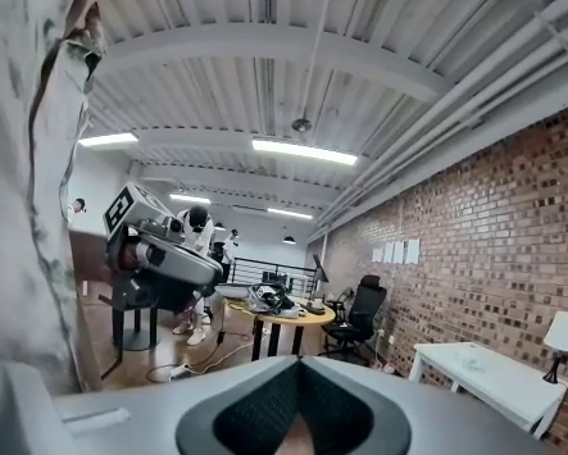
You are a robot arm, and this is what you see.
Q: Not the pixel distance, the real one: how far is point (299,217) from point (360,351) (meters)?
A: approximately 3.65m
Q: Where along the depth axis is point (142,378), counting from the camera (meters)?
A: approximately 1.10m
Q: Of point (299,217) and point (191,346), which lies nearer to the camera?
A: point (191,346)
